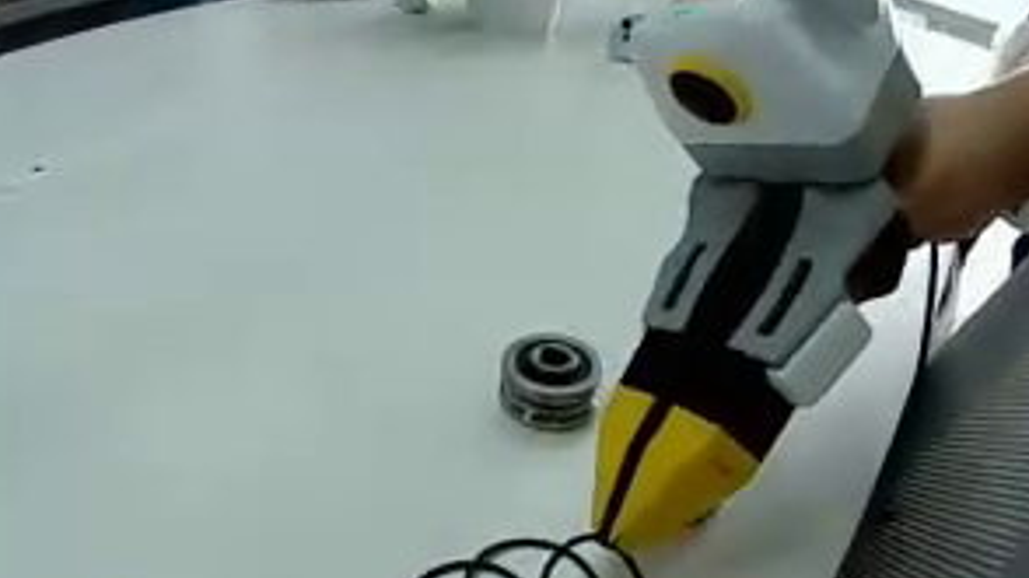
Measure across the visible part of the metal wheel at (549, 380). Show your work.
Physical span: about 4.0 cm
Edge pixels: (549, 334), (549, 429)
Span in pixels = 429 - 334 = 95 px
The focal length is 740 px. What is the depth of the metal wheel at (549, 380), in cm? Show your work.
Depth = focal length * physical span / span in pixels = 740 * 4.0 / 95 = 31.2 cm
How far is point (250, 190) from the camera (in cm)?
46.7
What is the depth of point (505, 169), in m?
0.52
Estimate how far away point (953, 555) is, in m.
0.25
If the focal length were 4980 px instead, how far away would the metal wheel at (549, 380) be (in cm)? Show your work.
Depth = focal length * physical span / span in pixels = 4980 * 4.0 / 95 = 209.7 cm
